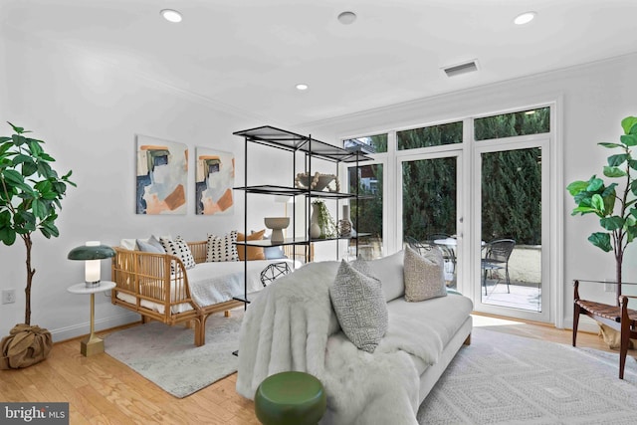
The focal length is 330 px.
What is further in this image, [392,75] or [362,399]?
[392,75]

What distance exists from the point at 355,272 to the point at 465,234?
2697 mm

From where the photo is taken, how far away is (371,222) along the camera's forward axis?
4.93 m

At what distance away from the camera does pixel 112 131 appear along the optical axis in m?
3.39

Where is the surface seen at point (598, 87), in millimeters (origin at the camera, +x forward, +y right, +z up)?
(3303, 2787, 1247)

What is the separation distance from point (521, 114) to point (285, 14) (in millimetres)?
2897

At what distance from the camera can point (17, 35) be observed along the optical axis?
9.09 ft

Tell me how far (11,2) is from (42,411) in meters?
2.80

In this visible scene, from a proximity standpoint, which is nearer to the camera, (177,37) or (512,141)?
(177,37)

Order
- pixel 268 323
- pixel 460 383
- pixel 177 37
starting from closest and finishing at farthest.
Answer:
pixel 268 323 → pixel 460 383 → pixel 177 37

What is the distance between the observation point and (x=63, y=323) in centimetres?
305

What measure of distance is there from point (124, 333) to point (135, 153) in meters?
1.84

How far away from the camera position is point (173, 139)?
3.92m

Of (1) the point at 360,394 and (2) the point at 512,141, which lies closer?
(1) the point at 360,394

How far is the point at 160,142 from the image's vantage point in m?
3.78

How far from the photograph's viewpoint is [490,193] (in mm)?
3955

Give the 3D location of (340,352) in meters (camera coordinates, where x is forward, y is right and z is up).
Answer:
(1.68, 0.11, -0.71)

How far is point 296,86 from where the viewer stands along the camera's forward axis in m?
3.90

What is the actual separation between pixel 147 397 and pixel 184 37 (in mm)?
2753

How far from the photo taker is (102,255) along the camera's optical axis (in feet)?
8.64

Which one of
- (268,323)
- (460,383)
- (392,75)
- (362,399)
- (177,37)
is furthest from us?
(392,75)

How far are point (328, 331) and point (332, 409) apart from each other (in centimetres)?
37

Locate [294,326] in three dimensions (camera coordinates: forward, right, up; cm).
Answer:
(174, -13, -60)
